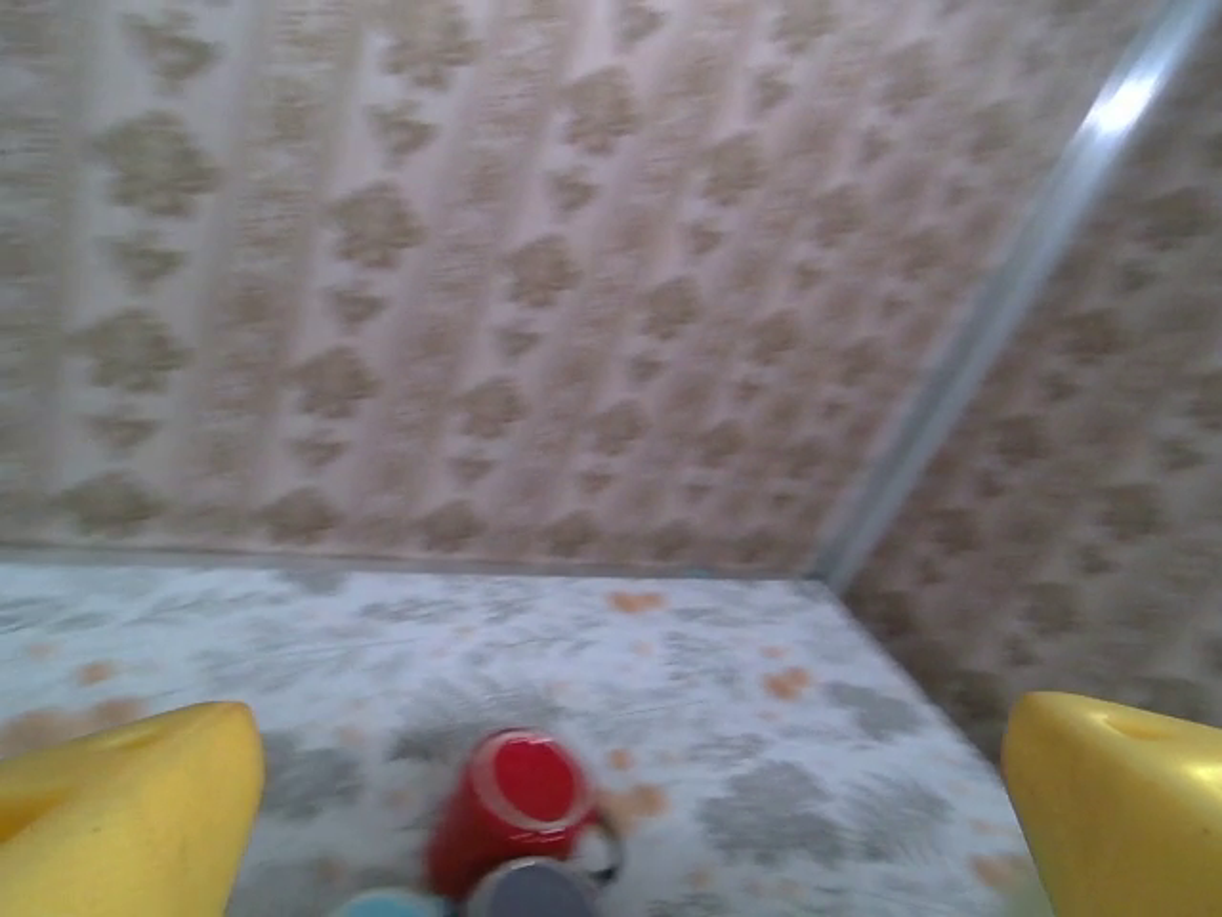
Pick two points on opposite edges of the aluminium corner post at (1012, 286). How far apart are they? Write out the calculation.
True span ≈ 5.9 cm
Opposite edges: (992, 273), (1036, 301)
Span in pixels = √((1036 - 992)² + (301 - 273)²) = 52 px
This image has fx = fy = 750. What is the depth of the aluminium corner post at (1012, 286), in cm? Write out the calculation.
Depth = focal length × true span / span in pixels = 750 × 5.9 / 52 = 85.1 cm
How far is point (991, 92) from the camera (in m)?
0.73
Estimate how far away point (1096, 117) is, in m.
0.80
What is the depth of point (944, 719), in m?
0.84
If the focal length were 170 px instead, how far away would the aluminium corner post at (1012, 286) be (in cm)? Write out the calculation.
Depth = focal length × true span / span in pixels = 170 × 5.9 / 52 = 19.3 cm
